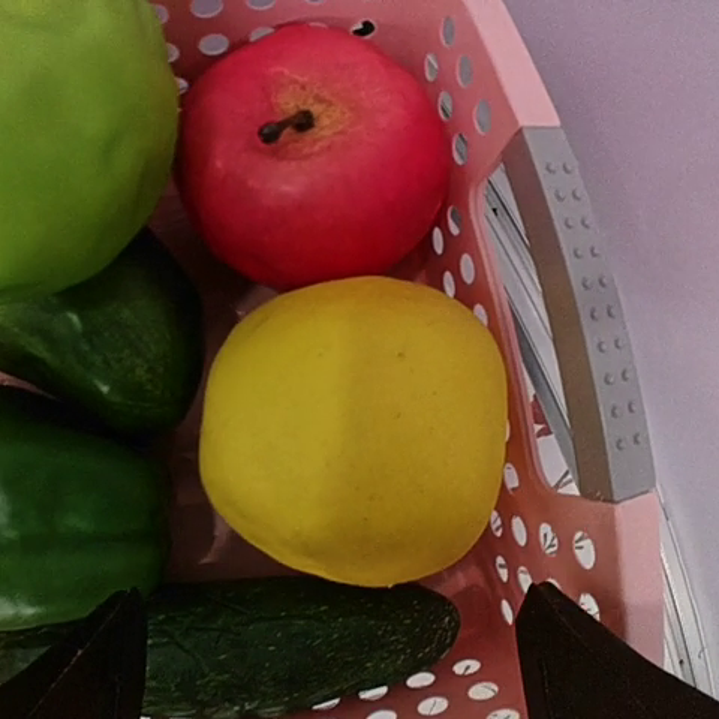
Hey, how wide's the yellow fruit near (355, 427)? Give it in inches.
2.5
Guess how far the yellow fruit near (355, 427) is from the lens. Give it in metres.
0.094
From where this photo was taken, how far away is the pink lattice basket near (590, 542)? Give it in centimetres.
9.4
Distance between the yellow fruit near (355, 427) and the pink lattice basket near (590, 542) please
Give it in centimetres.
5.8
